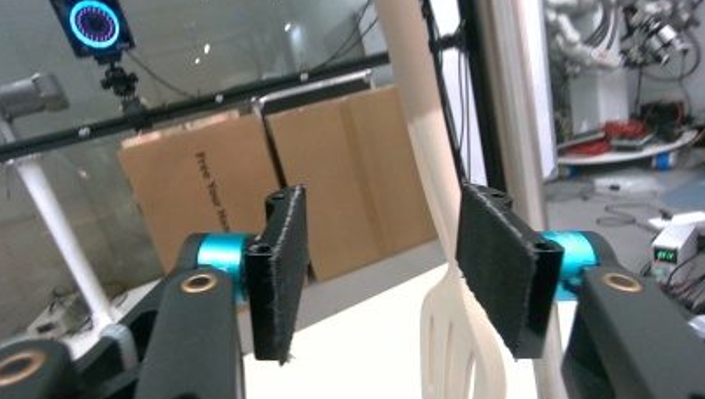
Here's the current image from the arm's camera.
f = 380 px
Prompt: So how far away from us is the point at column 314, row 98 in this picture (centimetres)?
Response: From the lens, the point at column 314, row 98 is about 206 centimetres away.

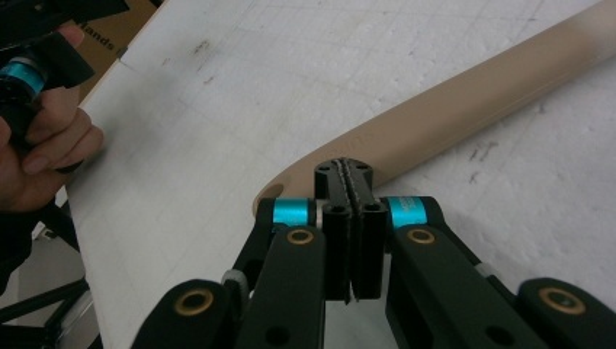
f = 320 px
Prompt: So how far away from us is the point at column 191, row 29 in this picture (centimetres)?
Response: From the lens, the point at column 191, row 29 is about 30 centimetres away.

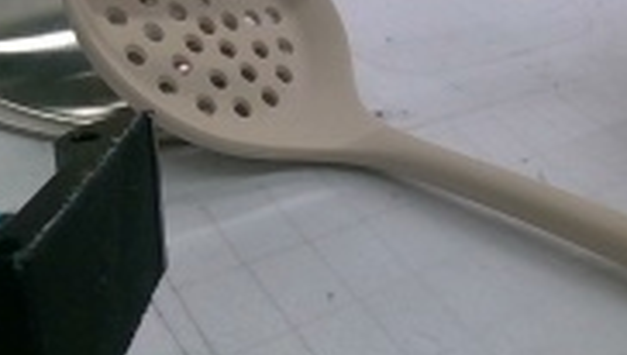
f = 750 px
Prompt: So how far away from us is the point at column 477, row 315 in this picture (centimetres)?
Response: From the lens, the point at column 477, row 315 is about 20 centimetres away.

